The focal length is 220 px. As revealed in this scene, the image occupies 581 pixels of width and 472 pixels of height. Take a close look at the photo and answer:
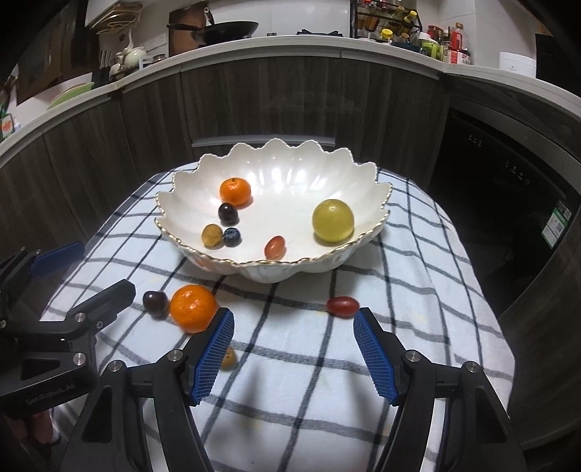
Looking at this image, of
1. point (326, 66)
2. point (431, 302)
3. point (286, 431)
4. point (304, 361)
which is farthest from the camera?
point (326, 66)

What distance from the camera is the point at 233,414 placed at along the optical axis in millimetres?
131

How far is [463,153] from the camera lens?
1.610ft

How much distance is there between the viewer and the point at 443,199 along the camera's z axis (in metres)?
0.66

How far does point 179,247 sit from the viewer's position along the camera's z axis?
16.9cm

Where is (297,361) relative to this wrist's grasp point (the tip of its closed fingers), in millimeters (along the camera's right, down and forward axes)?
(2, 53, 37)

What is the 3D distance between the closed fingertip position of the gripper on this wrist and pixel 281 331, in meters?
0.07

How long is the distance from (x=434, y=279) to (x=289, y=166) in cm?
27.6

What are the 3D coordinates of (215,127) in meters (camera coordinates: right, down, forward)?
(-0.307, -0.479, 0.744)

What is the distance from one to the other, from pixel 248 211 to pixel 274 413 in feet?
0.81

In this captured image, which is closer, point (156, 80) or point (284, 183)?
point (284, 183)

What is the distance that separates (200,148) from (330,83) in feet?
1.88

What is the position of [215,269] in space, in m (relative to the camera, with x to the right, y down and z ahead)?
(-0.066, 0.016, 0.183)

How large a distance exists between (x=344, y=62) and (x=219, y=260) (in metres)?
0.75

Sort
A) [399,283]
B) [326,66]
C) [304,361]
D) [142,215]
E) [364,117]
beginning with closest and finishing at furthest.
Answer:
[304,361] → [399,283] → [142,215] → [326,66] → [364,117]

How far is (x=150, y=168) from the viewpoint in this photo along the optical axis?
34.80 inches

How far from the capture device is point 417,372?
0.204ft

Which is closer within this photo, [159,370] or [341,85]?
[159,370]

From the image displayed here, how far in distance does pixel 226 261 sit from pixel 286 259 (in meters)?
0.08

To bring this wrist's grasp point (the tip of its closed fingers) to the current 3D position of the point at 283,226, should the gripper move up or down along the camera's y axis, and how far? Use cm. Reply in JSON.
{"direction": "up", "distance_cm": 6.6}

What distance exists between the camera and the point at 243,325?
191 millimetres

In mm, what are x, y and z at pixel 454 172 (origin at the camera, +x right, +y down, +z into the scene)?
(529, -257, 564)

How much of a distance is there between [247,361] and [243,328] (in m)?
0.03

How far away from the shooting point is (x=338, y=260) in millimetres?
184

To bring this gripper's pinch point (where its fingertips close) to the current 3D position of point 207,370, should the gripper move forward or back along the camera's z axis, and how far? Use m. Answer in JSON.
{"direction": "back", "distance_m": 0.056}

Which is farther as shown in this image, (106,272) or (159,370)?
(106,272)

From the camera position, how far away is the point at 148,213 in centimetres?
31.5
